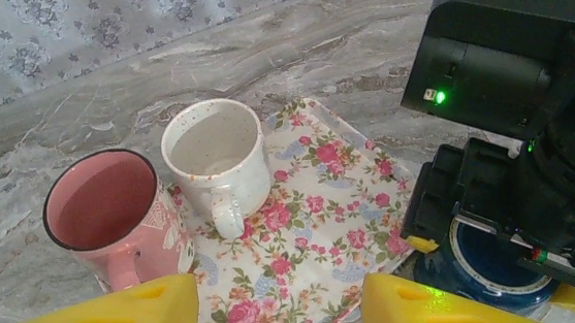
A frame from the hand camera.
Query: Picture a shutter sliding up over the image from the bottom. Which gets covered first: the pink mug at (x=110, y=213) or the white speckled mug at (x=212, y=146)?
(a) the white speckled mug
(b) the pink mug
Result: b
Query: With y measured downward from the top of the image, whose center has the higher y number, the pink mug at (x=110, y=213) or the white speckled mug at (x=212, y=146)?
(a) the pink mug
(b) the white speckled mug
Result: a
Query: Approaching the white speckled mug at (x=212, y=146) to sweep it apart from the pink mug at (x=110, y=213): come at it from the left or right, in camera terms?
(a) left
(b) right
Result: a
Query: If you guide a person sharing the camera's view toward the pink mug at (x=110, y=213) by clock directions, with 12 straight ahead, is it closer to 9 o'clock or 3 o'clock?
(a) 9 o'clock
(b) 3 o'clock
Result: a
